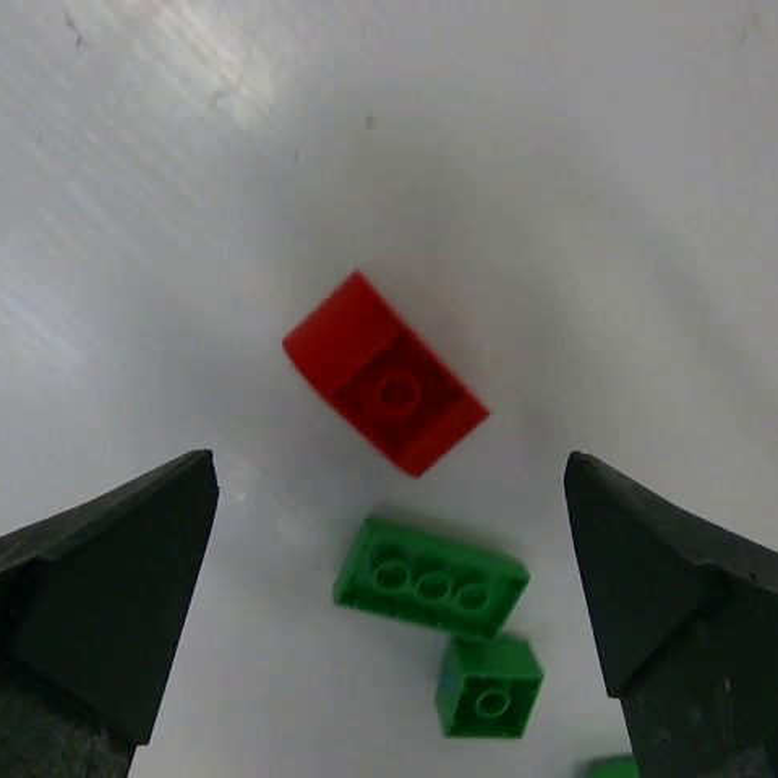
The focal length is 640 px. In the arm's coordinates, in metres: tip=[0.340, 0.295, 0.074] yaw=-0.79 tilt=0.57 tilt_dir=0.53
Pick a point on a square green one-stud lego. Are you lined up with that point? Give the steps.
Square green one-stud lego: at (490, 681)
Going straight down, the gripper lands at: (373, 408)
Error right in the picture ≈ 0.042 m
Error up in the picture ≈ -0.112 m
Picture right, in the arm's axes = (cos(yaw), sin(yaw)) = (cos(-0.79), sin(-0.79)) = (0.704, -0.710)
Picture up, in the arm's axes = (-sin(yaw), cos(yaw)) = (0.710, 0.704)
Move = error right × picture right + error up × picture up = 0.042 × (0.704, -0.710) + (-0.112) × (0.710, 0.704) = (-0.050, -0.109) m
New position = tip + move = (0.340, 0.295) + (-0.050, -0.109) = (0.290, 0.186) m
Distance to move = √((-0.050)² + (-0.109)²) = 0.120 m
Lined up (within 0.02 m)? 0.120 ≥ 0.02, so no
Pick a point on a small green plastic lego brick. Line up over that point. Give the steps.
Small green plastic lego brick: at (404, 574)
Going straight down, the gripper lands at: (373, 408)
Error right in the picture ≈ 0.011 m
Error up in the picture ≈ -0.067 m
Picture right, in the arm's axes = (cos(yaw), sin(yaw)) = (cos(-0.79), sin(-0.79)) = (0.704, -0.710)
Picture up, in the arm's axes = (-sin(yaw), cos(yaw)) = (0.710, 0.704)
Move = error right × picture right + error up × picture up = 0.011 × (0.704, -0.710) + (-0.067) × (0.710, 0.704) = (-0.040, -0.055) m
New position = tip + move = (0.340, 0.295) + (-0.040, -0.055) = (0.300, 0.240) m
Distance to move = √((-0.040)² + (-0.055)²) = 0.068 m
Lined up to begin with (within 0.02 m)? 0.068 ≥ 0.02, so no
